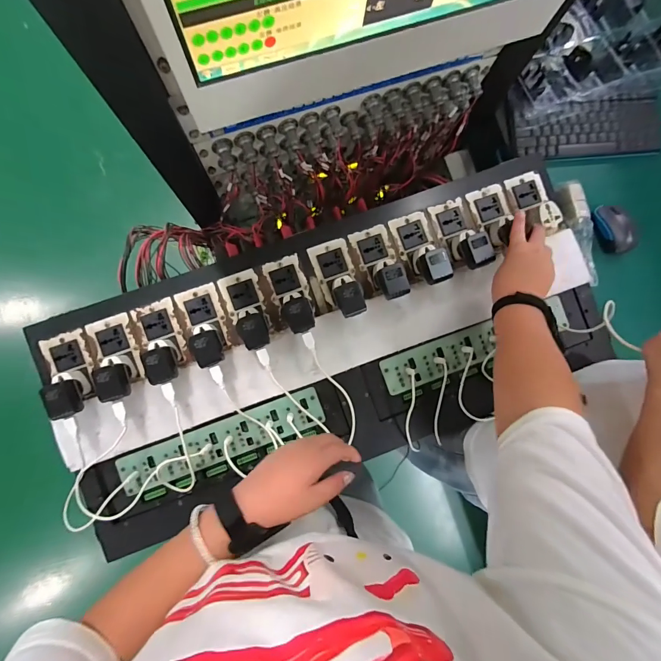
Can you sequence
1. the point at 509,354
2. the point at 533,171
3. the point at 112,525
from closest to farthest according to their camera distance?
the point at 509,354, the point at 112,525, the point at 533,171

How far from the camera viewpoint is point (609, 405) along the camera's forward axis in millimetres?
417

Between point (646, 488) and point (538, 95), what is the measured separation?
0.661 metres

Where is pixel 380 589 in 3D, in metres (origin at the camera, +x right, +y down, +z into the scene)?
(0.038, 0.198, 0.270)

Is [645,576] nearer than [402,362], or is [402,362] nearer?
[645,576]

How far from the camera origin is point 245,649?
221 millimetres

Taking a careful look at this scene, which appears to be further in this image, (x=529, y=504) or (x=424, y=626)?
(x=529, y=504)

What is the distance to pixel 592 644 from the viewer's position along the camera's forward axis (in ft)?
0.569

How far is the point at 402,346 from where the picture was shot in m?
0.570

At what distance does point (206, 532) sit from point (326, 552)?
0.122 m

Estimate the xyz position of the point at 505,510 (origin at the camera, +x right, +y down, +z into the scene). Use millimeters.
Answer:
(137, 141, 276)

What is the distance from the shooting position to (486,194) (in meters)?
0.591

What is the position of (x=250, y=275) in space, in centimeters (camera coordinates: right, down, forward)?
(-12.8, -8.8, 56.3)

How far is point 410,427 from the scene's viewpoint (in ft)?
1.897

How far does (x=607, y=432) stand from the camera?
1.257 ft

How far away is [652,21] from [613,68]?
0.528 feet

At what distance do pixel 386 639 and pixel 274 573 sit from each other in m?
0.119

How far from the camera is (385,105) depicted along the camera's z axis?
54.8 cm

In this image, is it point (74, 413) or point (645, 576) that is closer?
point (645, 576)

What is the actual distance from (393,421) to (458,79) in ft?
1.803

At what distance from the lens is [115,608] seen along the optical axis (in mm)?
325

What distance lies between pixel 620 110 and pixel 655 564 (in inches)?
30.99

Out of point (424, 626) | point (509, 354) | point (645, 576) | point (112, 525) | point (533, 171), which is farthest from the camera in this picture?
point (533, 171)
